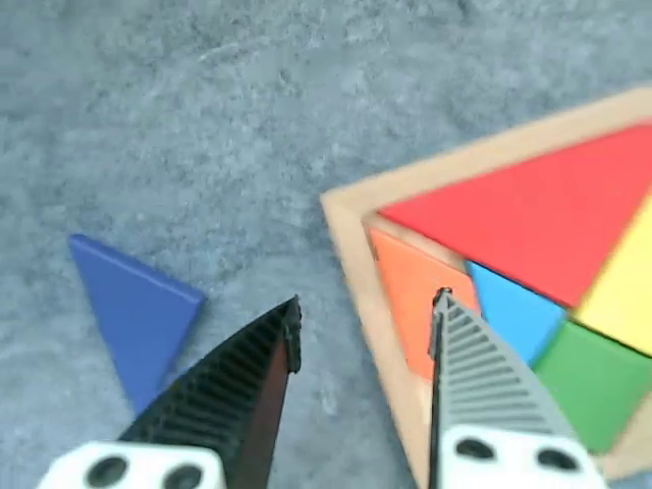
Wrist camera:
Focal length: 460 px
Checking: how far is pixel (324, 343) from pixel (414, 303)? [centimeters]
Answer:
3.4 cm
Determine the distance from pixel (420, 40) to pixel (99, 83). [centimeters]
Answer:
9.9 cm
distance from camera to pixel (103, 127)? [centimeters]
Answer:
14.4 cm
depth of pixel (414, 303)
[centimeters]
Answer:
14.0 cm
